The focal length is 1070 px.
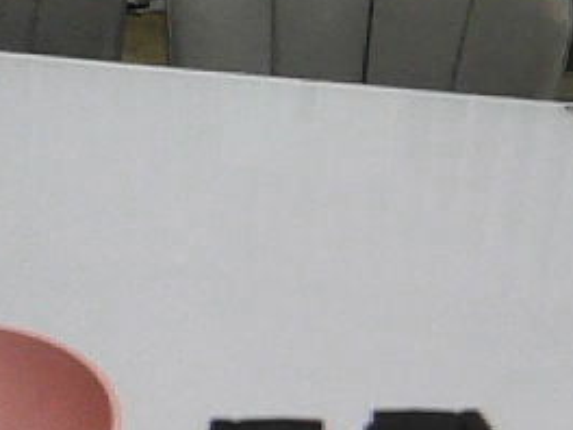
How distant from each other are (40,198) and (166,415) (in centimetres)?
23.9

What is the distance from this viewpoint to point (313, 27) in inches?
50.17

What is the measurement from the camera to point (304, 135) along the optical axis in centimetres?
78.3

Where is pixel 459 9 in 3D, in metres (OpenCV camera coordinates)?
(0.201, -0.239, 1.237)

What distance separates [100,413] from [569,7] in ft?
3.02

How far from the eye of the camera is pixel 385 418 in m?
0.12

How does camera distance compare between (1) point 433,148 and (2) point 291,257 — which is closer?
(2) point 291,257

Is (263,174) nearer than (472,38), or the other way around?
(263,174)

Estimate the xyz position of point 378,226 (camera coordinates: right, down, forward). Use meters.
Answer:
(0.056, 0.007, 0.644)

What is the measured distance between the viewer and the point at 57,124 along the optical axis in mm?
769

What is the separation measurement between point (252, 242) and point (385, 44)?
713 mm

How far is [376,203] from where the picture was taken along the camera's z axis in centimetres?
67.8

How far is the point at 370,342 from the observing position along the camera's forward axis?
51.9 cm

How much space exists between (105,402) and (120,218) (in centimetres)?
28.1

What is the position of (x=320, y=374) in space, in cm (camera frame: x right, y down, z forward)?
(1.6, 7.3, 49.0)

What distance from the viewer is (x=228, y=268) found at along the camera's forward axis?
58.2 cm

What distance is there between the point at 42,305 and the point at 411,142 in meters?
0.34

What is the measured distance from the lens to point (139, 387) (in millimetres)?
471

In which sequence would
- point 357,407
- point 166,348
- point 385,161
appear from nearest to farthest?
point 357,407 → point 166,348 → point 385,161

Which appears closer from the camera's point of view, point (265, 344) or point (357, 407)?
point (357, 407)

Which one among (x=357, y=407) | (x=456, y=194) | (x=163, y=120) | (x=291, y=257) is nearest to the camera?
(x=357, y=407)

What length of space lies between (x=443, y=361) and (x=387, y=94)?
412 mm

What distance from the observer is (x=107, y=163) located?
70.7 centimetres
